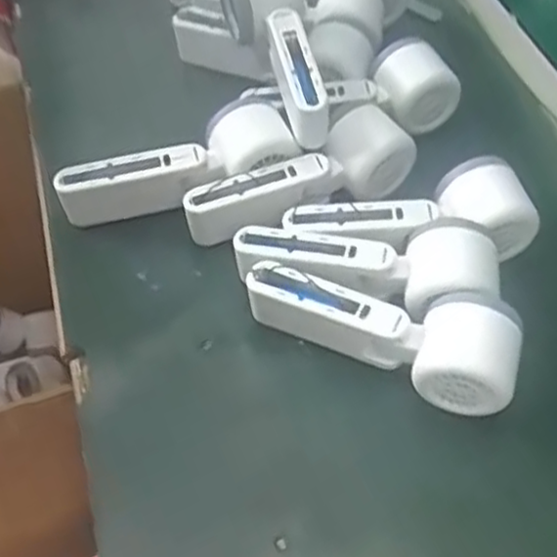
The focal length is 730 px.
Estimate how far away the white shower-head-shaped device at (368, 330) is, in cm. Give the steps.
Edges: (254, 318), (519, 365)
Physical size ≈ 16.3 cm
Size in the image = √((519 - 254)² + (365 - 318)²) = 269 px
Distance from the camera = focal length × physical size / size in the image = 730 × 16.3 / 269 = 44.2 cm
